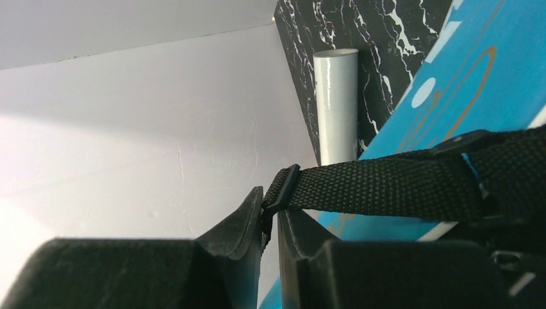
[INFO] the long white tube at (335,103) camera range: 41.6 centimetres
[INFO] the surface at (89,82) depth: 68.1 centimetres
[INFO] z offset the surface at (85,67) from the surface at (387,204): 56.9 centimetres
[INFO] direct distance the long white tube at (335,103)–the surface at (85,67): 63.7 centimetres
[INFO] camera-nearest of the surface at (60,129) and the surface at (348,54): the surface at (348,54)
